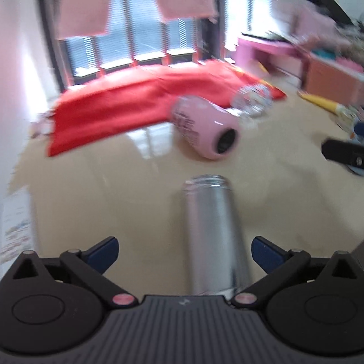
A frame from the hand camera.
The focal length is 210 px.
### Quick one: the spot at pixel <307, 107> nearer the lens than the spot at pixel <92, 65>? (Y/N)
Y.

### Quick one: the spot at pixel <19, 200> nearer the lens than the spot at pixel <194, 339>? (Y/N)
N.

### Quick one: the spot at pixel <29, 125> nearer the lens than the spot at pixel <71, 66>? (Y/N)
Y.

